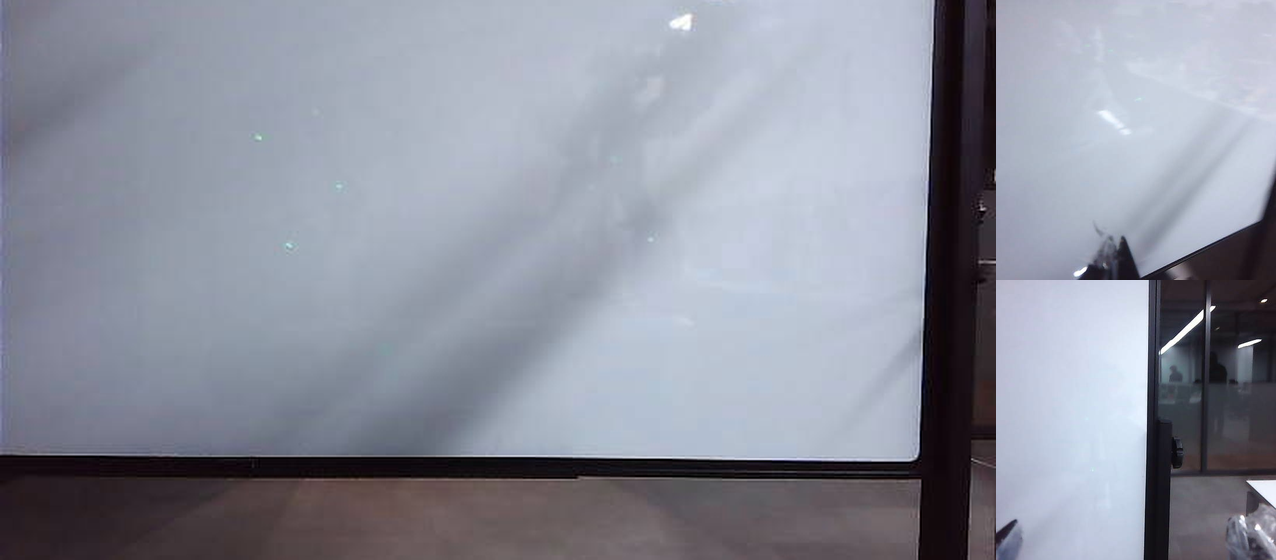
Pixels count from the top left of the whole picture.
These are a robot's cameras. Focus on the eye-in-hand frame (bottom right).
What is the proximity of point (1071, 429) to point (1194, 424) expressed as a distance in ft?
7.880

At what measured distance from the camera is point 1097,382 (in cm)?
39.6

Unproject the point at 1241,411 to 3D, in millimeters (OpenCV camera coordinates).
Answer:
(1075, -86, 2651)

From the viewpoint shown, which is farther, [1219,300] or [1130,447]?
[1219,300]

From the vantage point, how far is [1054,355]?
383mm

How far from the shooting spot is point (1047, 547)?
16.44 inches

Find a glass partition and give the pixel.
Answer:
(1233, 385)

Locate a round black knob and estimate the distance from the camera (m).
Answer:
[1176,452], 0.412 m

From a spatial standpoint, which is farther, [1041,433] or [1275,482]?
[1275,482]

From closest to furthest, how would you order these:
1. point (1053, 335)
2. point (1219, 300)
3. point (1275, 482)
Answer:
point (1053, 335), point (1275, 482), point (1219, 300)

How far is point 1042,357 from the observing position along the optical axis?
381mm

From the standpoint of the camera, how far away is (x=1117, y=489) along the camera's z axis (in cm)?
41.9

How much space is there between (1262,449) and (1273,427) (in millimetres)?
251

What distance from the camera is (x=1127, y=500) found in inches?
16.64

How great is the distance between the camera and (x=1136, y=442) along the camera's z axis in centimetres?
41.4

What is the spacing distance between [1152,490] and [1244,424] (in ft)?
8.209

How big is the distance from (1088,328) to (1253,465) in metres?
2.787

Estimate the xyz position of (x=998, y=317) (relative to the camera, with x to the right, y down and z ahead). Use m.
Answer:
(-0.186, -0.139, 0.370)

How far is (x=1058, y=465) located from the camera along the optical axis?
40.3 cm
